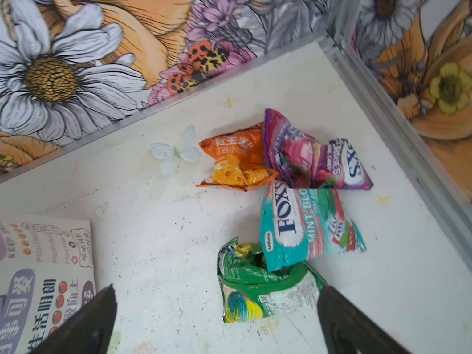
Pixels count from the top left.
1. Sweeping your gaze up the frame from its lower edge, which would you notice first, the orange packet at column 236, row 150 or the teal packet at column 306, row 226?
The teal packet.
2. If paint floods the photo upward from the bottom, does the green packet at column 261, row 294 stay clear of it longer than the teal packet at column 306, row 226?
No.
